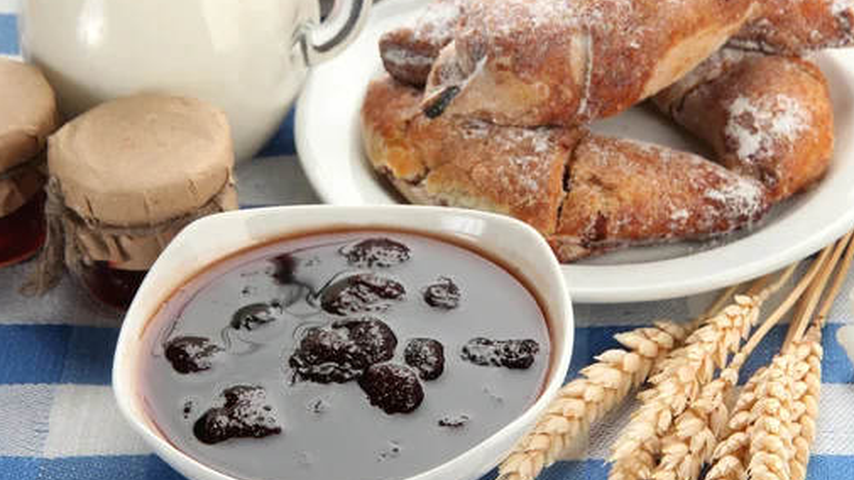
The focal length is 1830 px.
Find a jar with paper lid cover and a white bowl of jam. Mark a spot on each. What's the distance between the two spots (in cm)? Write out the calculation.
Jar with paper lid cover: at (131, 190), depth: about 57.1 cm
White bowl of jam: at (344, 355), depth: about 52.1 cm
Difference in the image plane: about 8.6 cm
Depth difference = 57.1 - 52.1 = 5.0 cm
Straight-line distance = sqrt(difference in the image plane^2 + depth difference^2) = sqrt(8.6^2 + 5.0^2) = 9.9 cm
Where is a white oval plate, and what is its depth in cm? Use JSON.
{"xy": [641, 267], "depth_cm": 60.3}
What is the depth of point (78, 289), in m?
0.63
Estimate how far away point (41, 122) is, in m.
0.60
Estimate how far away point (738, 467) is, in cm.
54.1
